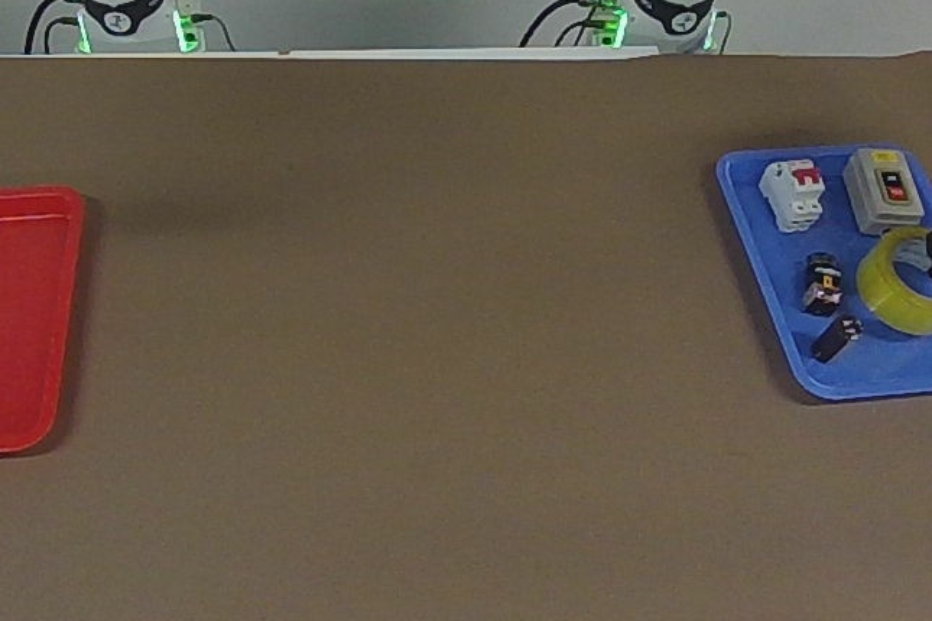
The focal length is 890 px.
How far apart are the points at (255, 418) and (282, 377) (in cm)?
5.4
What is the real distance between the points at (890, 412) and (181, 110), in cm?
92.1
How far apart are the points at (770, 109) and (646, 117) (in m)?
0.171
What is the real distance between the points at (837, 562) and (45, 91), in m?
1.095
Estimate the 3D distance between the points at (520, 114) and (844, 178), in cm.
41.6
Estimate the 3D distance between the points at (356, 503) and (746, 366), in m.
0.449
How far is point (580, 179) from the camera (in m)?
1.129
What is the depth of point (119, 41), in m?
1.313
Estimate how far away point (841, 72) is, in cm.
124.2
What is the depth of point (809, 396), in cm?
94.4
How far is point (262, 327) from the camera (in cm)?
99.3
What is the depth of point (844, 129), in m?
1.178
